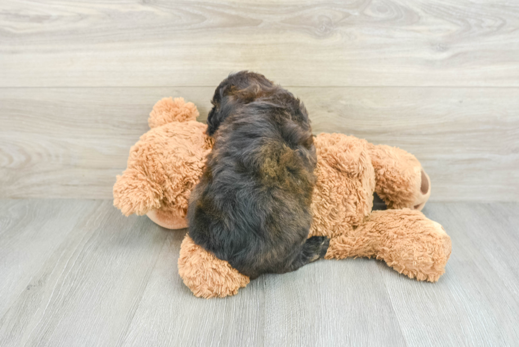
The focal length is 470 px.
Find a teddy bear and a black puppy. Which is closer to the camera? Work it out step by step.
Teddy bear: pixel (330, 201), depth ≈ 66.5 cm
Black puppy: pixel (256, 179), depth ≈ 57.8 cm
Compare the depths: 57.8 < 66.5
Closer to the camera: black puppy
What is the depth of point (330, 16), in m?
0.710
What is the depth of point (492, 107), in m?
0.756
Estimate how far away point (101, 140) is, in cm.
80.6
